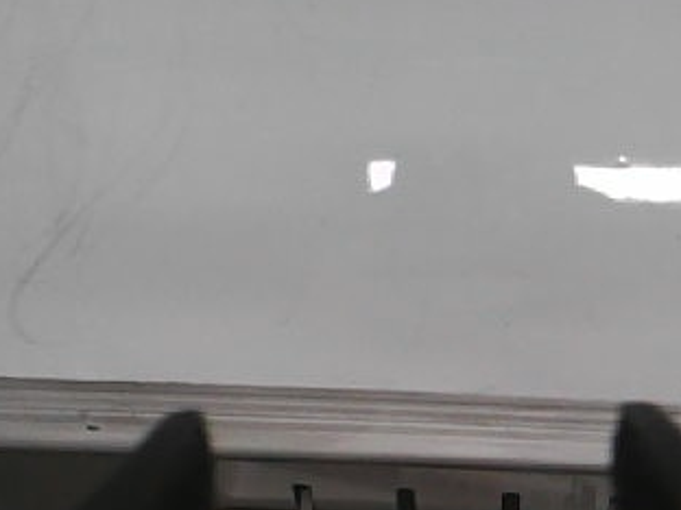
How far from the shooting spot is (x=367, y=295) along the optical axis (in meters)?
0.287

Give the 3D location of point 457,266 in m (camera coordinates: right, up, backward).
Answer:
(0.031, -0.003, -0.282)

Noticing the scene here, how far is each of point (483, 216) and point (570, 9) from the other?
5.8cm

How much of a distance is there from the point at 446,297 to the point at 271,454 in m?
0.064

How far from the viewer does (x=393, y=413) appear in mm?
291

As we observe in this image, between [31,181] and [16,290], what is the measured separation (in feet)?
0.100

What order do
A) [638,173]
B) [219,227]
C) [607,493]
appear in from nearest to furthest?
[638,173], [219,227], [607,493]

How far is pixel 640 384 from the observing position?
28.0 cm

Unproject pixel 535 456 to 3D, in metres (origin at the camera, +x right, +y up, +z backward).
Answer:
(0.052, -0.053, -0.284)

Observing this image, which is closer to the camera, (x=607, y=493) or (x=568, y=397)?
(x=568, y=397)

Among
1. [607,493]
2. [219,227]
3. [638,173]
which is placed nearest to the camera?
[638,173]

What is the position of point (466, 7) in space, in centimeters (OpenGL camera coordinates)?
(3.2, 6.4, -27.0)

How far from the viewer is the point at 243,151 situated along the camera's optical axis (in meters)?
0.286

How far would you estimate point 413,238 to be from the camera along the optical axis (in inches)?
11.13

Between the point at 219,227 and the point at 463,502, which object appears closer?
the point at 219,227

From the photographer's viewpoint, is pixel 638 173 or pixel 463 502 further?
pixel 463 502

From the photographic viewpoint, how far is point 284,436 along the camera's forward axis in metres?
0.294

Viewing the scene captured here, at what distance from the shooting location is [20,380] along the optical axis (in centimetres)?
30.6

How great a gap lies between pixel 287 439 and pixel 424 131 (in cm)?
9.1

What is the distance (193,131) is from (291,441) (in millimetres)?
87

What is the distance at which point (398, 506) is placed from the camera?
0.420 m

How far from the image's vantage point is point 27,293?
30.2 centimetres

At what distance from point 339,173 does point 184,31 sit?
5.5 cm
